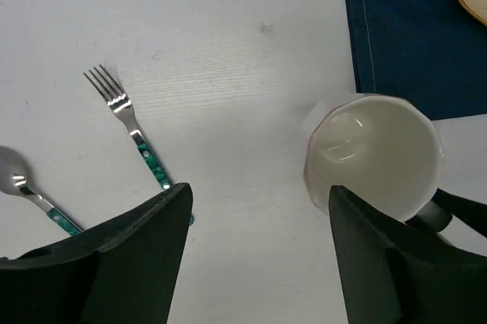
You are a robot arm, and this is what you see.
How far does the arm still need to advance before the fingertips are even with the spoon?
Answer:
13.7 cm.
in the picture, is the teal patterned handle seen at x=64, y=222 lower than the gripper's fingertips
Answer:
Yes.
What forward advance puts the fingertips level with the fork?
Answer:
22.6 cm.
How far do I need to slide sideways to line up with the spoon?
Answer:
29.4 cm left.
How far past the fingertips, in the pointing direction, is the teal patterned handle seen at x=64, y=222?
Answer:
10.3 cm.
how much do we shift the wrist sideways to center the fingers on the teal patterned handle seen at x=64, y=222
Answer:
24.3 cm left.
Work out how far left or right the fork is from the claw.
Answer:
19.4 cm left.
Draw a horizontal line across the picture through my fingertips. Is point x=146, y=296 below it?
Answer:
Yes.
